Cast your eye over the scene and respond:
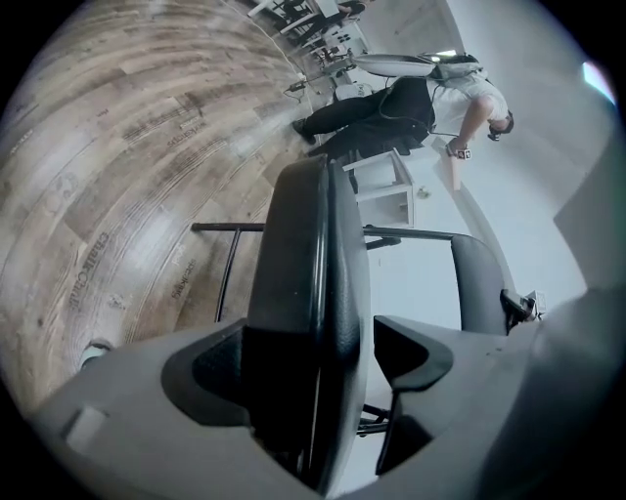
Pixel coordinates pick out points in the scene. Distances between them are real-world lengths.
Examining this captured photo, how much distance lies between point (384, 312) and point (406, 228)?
96.2cm

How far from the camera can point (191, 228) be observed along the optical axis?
37.6 cm

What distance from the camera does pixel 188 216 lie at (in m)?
0.37

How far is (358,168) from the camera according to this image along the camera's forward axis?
2419mm

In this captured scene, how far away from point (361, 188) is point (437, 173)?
48.87 inches

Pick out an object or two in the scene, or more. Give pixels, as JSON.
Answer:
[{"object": "seat", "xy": [308, 254]}]

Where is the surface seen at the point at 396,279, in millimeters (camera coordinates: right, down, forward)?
(824, 311, 1324)

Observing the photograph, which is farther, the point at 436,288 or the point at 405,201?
the point at 405,201

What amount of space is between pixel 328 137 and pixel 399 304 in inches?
85.75

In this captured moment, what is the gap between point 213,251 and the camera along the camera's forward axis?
435 millimetres

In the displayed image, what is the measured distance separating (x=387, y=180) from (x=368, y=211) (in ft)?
2.33

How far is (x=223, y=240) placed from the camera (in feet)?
1.54

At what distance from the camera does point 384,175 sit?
2.14m

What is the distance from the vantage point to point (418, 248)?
136.5 centimetres

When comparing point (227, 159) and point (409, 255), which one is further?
point (409, 255)

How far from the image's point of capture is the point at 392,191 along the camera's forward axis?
3.967 ft

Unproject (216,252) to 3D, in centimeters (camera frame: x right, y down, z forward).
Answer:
(-32.1, 1.4, 44.3)

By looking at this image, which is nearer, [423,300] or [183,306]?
[183,306]
